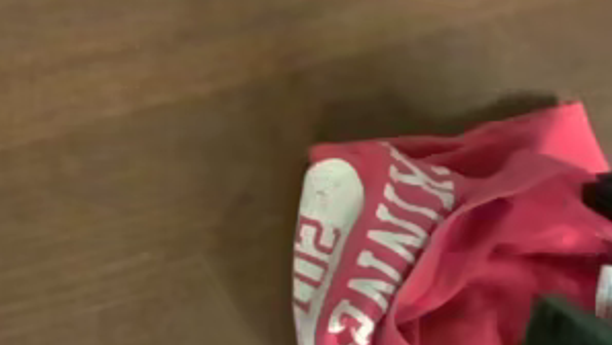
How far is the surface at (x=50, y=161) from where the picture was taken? 14.8in, roughly.
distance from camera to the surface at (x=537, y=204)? The depth is 15.4in.
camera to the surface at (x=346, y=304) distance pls Roughly 14.1in.
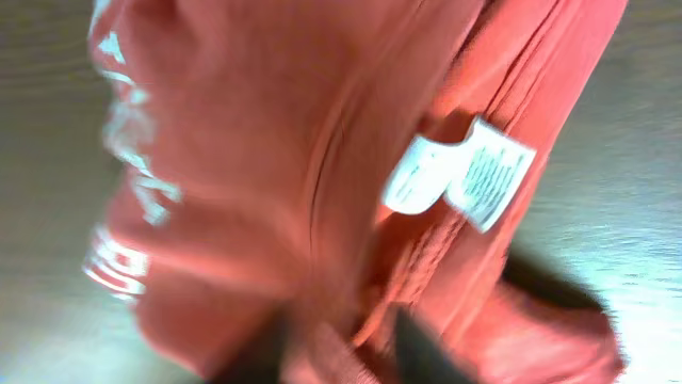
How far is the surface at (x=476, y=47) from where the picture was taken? 4.3in, roughly.
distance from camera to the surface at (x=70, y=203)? The depth is 10.5in.
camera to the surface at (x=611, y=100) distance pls Roughly 5.4in.
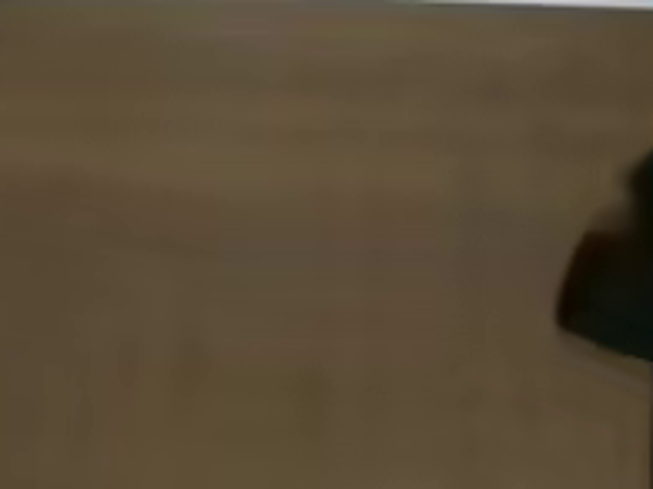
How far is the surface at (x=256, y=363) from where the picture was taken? 24.6in, roughly.
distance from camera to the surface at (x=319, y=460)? The depth is 23.8in.
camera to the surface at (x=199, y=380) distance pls Roughly 24.4in.
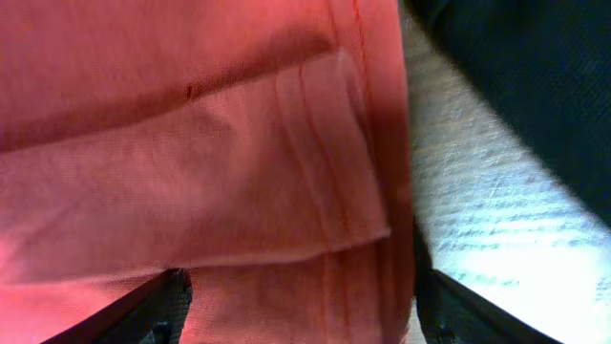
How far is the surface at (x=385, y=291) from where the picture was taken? 3.8in, roughly.
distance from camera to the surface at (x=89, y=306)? The depth is 4.7in.
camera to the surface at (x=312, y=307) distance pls Roughly 4.0in.
